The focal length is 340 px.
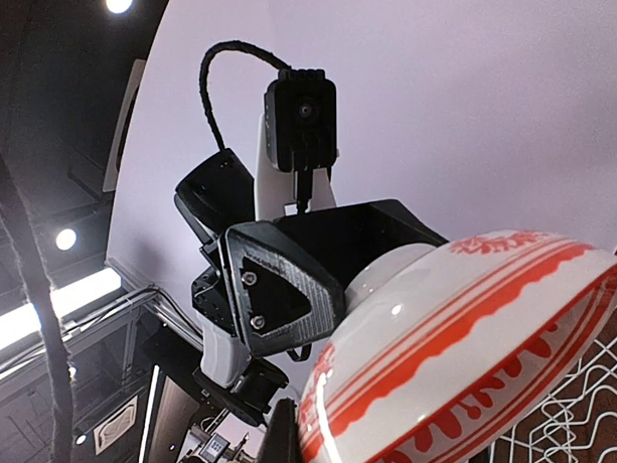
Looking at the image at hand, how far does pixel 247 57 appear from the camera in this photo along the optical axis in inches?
21.37

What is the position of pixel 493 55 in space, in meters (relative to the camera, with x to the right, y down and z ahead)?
(0.273, -0.259, 0.407)

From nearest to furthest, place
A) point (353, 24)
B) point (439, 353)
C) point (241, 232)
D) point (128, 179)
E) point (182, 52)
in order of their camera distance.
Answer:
point (439, 353) → point (241, 232) → point (353, 24) → point (182, 52) → point (128, 179)

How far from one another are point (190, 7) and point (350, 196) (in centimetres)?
49.3

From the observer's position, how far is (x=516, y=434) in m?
0.34

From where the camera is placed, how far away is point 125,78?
1835mm

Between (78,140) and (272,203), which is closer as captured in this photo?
(272,203)

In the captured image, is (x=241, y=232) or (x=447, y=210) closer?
(x=241, y=232)

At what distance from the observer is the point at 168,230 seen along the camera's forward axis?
696 millimetres

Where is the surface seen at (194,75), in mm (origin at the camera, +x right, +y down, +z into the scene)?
(-218, -298, 585)

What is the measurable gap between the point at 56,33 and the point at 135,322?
3201 millimetres

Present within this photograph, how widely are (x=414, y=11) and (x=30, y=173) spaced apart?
9.065 feet

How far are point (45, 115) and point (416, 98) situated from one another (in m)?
2.60

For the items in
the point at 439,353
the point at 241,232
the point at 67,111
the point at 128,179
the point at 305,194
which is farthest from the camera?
the point at 67,111

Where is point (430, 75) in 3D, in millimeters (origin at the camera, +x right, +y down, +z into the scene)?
(180, -230, 449)

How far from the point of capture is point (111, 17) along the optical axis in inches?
67.40

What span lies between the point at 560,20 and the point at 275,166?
0.52 meters

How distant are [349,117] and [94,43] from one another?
2.35 m

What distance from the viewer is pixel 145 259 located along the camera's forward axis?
0.74 metres

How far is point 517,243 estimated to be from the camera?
6.6 centimetres

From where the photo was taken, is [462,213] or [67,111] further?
[67,111]

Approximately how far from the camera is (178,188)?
9.73 inches

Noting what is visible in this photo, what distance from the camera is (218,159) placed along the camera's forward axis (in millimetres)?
250
